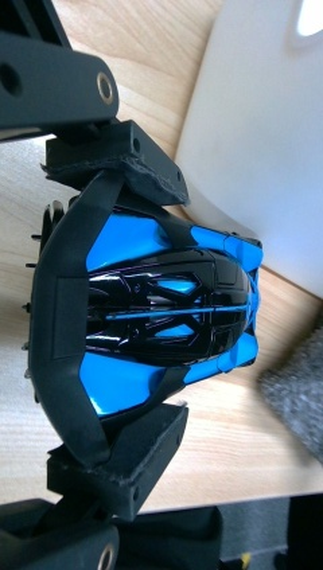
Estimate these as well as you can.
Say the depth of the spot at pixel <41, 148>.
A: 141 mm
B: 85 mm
A
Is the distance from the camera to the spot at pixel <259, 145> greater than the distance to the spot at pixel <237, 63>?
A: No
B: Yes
A
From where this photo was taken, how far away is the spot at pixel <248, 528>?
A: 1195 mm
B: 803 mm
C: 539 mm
A
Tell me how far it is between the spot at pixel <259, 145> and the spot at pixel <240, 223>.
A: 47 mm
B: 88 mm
A
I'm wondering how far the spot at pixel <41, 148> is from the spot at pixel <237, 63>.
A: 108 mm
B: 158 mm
A
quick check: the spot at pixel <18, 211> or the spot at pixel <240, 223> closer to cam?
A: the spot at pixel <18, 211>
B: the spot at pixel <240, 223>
A
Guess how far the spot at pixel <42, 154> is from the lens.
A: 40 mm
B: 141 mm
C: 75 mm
B
